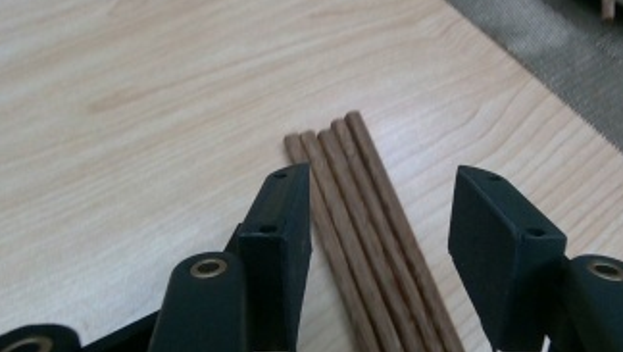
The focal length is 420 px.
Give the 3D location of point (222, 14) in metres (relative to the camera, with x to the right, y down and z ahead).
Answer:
(-0.046, -0.085, 0.226)

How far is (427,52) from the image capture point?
0.214m

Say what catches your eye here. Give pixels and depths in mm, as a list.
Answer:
- light wooden table [81, 100]: 195 mm

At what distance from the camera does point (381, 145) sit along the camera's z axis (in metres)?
0.184

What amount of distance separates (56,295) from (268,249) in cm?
11.3

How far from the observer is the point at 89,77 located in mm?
202

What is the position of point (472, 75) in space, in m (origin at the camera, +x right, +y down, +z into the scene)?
(0.081, -0.051, 0.206)

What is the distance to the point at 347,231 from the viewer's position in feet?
0.520

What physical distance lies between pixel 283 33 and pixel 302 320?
0.145 meters

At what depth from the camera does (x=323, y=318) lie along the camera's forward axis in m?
0.146

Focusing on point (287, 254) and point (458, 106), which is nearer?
point (287, 254)

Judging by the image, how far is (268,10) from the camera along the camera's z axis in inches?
9.00

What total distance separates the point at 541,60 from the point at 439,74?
0.192ft

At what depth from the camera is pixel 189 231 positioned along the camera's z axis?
0.163m

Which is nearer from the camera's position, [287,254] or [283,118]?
[287,254]

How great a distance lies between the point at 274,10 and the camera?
0.229 m

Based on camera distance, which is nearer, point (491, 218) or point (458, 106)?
point (491, 218)
